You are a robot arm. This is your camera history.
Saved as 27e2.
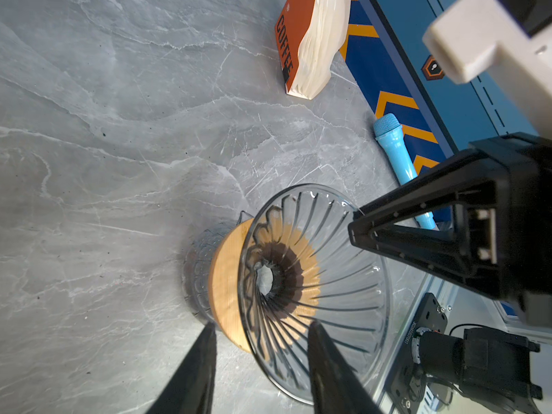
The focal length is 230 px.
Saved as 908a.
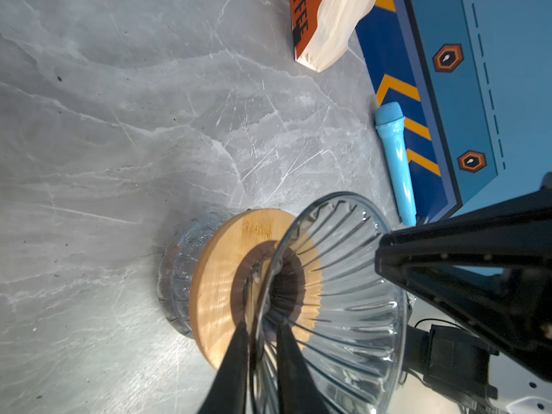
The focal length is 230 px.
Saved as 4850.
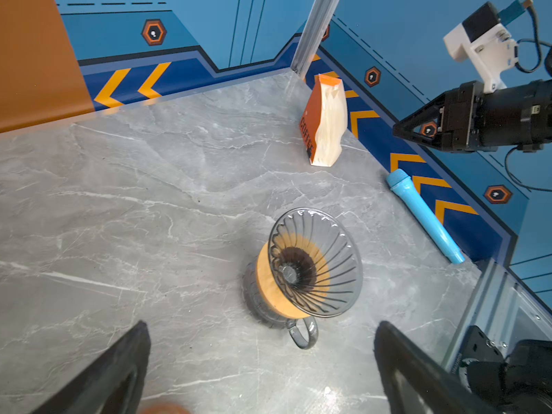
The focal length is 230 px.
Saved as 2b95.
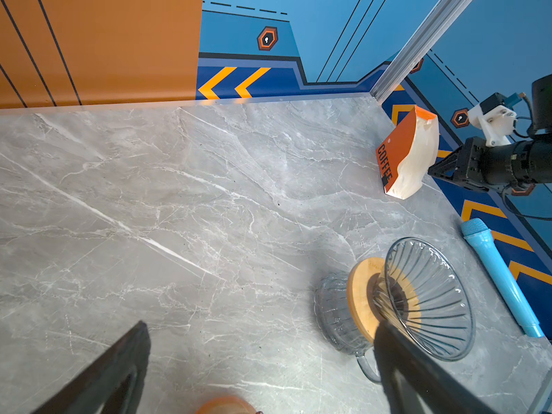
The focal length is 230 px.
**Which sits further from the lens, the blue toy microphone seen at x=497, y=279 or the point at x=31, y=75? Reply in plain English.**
The blue toy microphone seen at x=497, y=279 is farther.

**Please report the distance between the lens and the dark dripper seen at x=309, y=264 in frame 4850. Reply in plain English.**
About 30.3 cm.

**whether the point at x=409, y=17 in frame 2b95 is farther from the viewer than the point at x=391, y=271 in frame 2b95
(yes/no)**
Yes

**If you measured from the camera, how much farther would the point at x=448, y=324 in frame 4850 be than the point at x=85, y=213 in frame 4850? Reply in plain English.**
About 13.5 cm.

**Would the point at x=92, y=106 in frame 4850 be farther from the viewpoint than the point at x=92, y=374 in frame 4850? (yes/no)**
Yes

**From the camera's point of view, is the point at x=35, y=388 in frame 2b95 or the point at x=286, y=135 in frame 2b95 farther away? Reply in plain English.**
The point at x=286, y=135 in frame 2b95 is farther.

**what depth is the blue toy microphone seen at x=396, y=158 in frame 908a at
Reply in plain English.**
The camera is 46.1 cm from the blue toy microphone seen at x=396, y=158 in frame 908a.

